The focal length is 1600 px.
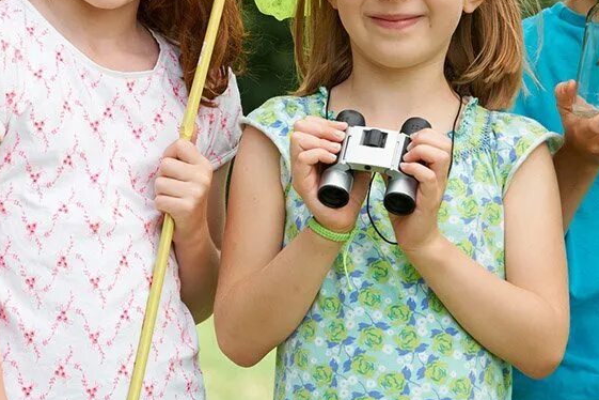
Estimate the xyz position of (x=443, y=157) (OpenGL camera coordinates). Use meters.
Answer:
(0.25, 0.07, -2.75)

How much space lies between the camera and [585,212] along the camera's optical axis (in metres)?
3.40

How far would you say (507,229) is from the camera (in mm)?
3062

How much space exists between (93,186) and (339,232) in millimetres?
549

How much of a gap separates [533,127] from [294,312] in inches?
23.9

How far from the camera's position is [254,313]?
2.97 metres

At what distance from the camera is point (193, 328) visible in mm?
3256

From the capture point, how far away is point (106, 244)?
3081 mm

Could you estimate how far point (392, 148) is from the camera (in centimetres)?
272

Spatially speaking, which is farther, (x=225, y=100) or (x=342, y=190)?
(x=225, y=100)

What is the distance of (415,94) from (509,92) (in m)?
0.22

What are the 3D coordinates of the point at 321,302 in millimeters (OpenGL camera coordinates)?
(41, -190, -3016)

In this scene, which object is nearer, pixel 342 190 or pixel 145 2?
pixel 342 190

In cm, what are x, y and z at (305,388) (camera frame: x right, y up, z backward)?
(1, -35, -301)

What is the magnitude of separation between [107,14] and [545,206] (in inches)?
37.4

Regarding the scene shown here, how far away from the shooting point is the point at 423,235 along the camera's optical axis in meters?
2.83

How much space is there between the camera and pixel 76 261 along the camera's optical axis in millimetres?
3046

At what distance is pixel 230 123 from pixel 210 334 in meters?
6.06

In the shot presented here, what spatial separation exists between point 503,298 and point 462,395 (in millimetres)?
196

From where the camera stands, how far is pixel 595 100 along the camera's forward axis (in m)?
3.21
